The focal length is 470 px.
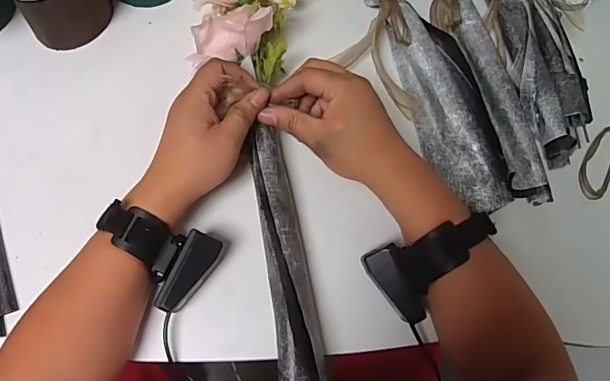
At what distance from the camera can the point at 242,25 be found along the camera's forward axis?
39.2cm

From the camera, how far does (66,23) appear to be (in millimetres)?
404

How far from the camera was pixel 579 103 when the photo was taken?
0.464 meters

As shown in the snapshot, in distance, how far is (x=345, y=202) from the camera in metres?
0.432

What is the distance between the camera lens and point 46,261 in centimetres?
37.2

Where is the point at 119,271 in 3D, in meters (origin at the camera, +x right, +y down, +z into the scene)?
(-0.134, 0.060, 0.321)

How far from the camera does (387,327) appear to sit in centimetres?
39.8

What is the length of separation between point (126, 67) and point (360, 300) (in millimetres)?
324

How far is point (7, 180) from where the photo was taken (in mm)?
389

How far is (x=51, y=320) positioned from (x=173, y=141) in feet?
0.546

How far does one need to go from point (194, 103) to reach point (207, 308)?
0.557 feet

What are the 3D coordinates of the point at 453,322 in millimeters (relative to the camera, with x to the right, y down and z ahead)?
(121, 101, 348)

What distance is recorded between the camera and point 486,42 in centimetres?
46.4

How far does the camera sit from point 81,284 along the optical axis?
0.310 meters

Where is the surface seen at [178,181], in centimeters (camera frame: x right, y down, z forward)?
(-9.6, -0.7, 34.7)
